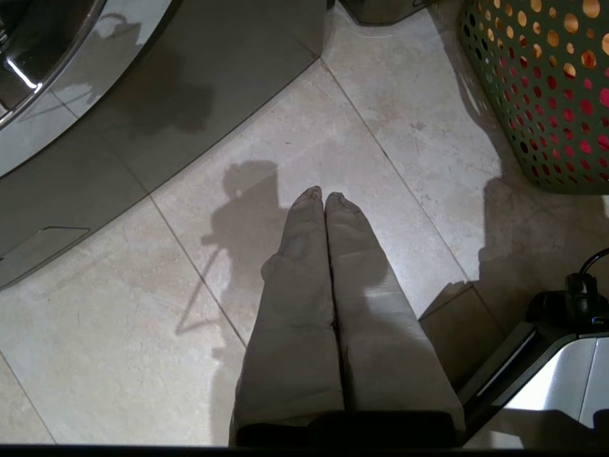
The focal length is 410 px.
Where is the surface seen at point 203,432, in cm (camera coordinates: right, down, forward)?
(-15.5, 31.3, 62.0)

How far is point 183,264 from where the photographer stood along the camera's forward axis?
2.043 feet

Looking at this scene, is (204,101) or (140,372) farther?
(140,372)

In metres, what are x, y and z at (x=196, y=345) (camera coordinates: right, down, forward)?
(-0.167, 0.180, 0.624)

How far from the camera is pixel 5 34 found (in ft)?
0.78

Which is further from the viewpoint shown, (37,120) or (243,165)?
(243,165)

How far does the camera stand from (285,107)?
622 millimetres

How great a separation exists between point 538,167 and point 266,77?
385 mm

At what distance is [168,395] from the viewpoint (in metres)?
0.62

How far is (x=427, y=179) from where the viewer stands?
2.054ft

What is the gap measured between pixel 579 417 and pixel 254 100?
19.91 inches

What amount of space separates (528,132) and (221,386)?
56.2 centimetres

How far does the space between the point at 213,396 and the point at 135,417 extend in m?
0.13

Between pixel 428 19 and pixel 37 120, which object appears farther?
pixel 428 19

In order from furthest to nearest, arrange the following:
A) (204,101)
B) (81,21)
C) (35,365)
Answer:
1. (35,365)
2. (204,101)
3. (81,21)

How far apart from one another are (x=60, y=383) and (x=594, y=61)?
791 millimetres

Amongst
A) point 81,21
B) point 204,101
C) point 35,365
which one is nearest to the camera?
point 81,21

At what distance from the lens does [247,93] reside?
1.716 feet

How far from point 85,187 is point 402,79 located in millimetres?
464

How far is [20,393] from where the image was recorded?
62.2 cm

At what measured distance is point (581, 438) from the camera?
0.39m

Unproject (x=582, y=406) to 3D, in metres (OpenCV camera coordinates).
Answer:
(0.253, 0.163, 0.383)

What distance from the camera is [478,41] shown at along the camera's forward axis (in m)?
0.56
